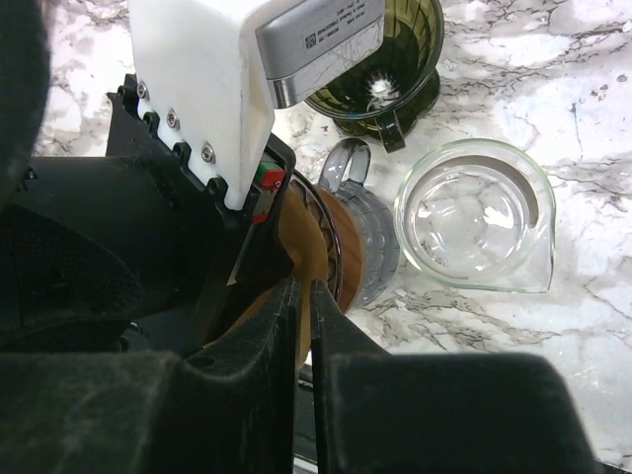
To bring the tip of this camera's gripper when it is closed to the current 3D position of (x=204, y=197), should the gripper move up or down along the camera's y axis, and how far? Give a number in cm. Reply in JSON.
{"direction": "up", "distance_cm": 3.2}

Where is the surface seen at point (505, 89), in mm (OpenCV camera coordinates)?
(146, -118, 301)

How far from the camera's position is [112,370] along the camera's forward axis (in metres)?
0.032

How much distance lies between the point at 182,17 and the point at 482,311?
0.287m

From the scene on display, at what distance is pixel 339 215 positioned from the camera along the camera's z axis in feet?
0.755

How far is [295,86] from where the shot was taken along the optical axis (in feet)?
0.311

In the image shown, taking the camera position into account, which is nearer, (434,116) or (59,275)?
(59,275)

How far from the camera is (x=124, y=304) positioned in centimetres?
11.4

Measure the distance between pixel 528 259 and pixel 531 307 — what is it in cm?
13.4

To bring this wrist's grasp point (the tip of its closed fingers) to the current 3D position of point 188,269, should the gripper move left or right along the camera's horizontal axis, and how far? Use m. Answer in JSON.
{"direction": "left", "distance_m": 0.037}

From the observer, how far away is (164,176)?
0.413 feet

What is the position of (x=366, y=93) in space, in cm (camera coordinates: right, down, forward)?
(4.1, -12.6, 33.3)

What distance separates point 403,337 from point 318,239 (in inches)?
7.58

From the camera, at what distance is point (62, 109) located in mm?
455

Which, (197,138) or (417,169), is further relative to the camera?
(417,169)

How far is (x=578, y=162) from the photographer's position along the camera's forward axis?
28.4 centimetres

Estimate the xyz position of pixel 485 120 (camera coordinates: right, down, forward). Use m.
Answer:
(0.132, -0.094, 0.305)

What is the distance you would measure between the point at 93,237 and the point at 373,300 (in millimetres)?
254

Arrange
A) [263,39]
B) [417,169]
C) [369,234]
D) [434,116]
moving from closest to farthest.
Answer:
[263,39], [417,169], [369,234], [434,116]

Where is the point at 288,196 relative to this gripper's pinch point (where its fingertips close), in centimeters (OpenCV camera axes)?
(-0.7, -3.8, 1.2)

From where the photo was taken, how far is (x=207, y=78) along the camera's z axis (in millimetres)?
96

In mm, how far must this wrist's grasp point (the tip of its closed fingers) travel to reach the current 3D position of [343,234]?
85

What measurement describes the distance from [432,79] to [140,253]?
0.272m

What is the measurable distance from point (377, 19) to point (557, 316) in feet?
0.891

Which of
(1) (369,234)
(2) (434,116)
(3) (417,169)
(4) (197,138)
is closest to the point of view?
(4) (197,138)

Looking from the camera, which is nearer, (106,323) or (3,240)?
(3,240)

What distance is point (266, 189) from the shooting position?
11.5 cm
